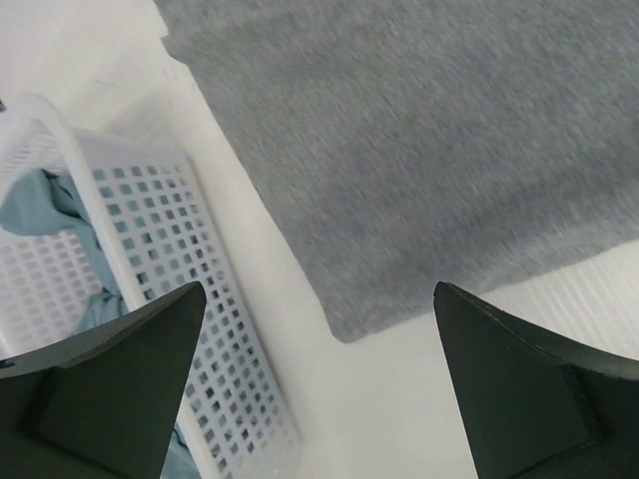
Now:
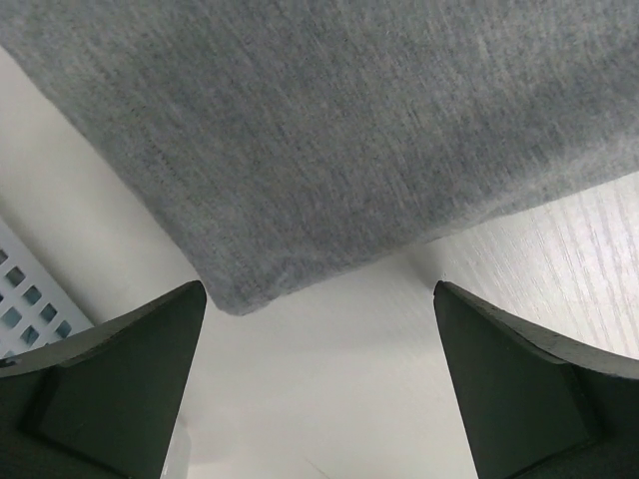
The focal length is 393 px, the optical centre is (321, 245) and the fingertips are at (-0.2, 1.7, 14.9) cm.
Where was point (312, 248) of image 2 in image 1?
[388, 298]
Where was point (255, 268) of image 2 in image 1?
[357, 311]
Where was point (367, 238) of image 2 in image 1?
[418, 291]
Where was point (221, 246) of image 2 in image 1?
[339, 295]
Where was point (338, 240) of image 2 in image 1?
[403, 293]
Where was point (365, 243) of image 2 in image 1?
[417, 295]
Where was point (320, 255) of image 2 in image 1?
[393, 303]
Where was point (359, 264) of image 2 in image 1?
[416, 310]
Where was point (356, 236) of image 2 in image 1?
[412, 290]
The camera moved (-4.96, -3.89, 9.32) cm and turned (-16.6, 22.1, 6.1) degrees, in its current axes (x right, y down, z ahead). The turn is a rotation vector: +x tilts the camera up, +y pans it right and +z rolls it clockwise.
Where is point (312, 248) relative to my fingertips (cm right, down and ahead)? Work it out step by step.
Match in image 1: (388, 298)
Lens distortion: small
Corrected for the turn = (388, 298) rotated by (16.6, -22.1, -6.1) degrees = (233, 183)
Disparity in x = 233 - 312 = -79 px
Pixels from centre = 233 - 321 = -88 px
Depth = (focal length * move right - pixels from centre * move ahead) / disparity = (393 * (-4.96) - (-88) * 9.32) / (-79) = (-1949.28 - (-820.16)) / (-79) = -1129.12 / (-79) = 14.3 cm
Right of the camera = (x - centre x) * depth / focal length = (312 - 321) * 14.3 / 393 = -0.3 cm
Down from the camera = (y - centre y) * depth / focal length = (248 - 245) * 14.3 / 393 = 0.1 cm
From the fingertips = (right, down, depth) - fingertips = (-0.3, 0.1, 14.3) - (-0.2, 1.7, 14.9) = (-0.1, -1.6, -0.6) cm
If I closed now, would that point be between the fingertips? maybe
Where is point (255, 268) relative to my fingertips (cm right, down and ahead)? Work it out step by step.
Match in image 1: (357, 311)
Lens distortion: small
Corrected for the turn = (357, 311) rotated by (16.6, -22.1, -6.1) degrees = (202, 199)
Disparity in y = 199 - 268 = -69 px
Pixels from centre = 199 - 245 = -46 px
Depth = (focal length * move down - pixels from centre * move ahead) / disparity = (393 * (-3.89) - (-46) * 9.32) / (-69) = (-1528.77 - (-428.72)) / (-69) = -1100.05 / (-69) = 15.9 cm
Right of the camera = (x - centre x) * depth / focal length = (255 - 321) * 15.9 / 393 = -2.7 cm
Down from the camera = (y - centre y) * depth / focal length = (268 - 245) * 15.9 / 393 = 0.9 cm
From the fingertips = (right, down, depth) - fingertips = (-2.7, 0.9, 15.9) - (-0.2, 1.7, 14.9) = (-2.5, -0.8, 1.0) cm
If I closed now, would that point be between the fingertips? maybe
